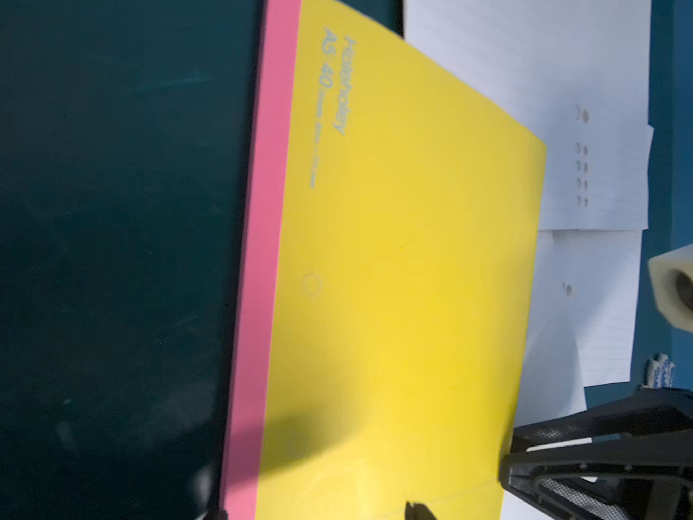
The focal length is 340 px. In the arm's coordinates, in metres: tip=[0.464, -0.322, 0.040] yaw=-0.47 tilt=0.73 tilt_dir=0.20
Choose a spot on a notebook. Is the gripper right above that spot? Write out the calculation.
Notebook: at (392, 301)
Going straight down, the gripper lands at: (287, 472)
Error right in the image: about 0.044 m
Error up in the image: about 0.050 m
Image right, in the arm's axes = (cos(yaw), sin(yaw)) = (cos(-0.47), sin(-0.47)) = (0.892, -0.453)
Image up, in the arm's axes = (-sin(yaw), cos(yaw)) = (0.453, 0.892)
Move = error right * image right + error up * image up = 0.044 * (0.892, -0.453) + 0.050 * (0.453, 0.892) = (0.062, 0.025) m
New position = tip + move = (0.464, -0.322) + (0.062, 0.025) = (0.526, -0.297) m
Length of the move = sqrt(0.062^2 + 0.025^2) = 0.067 m
Lined up (within 0.02 m)? 0.067 >= 0.02, so no
